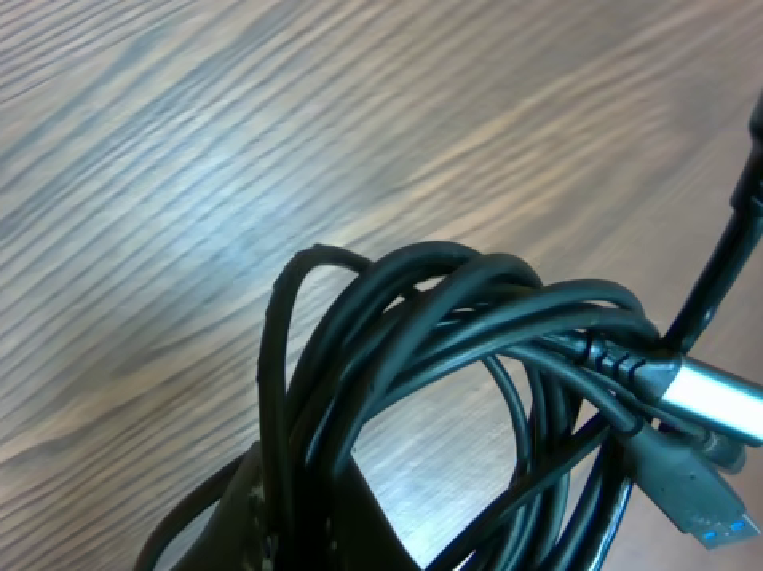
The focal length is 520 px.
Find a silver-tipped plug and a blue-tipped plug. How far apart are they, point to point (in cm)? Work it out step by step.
Silver-tipped plug: pixel (741, 405), depth ≈ 9.4 cm
Blue-tipped plug: pixel (714, 509), depth ≈ 10.9 cm
Offset across the image ≈ 2.6 cm
Depth offset = 10.9 − 9.4 = 1.5 cm
Total distance = √(offset across the image² + depth offset²) = √(2.6² + 1.5²) = 3.0 cm
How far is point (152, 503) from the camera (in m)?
0.23
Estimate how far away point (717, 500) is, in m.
0.11
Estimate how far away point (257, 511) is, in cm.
6.8
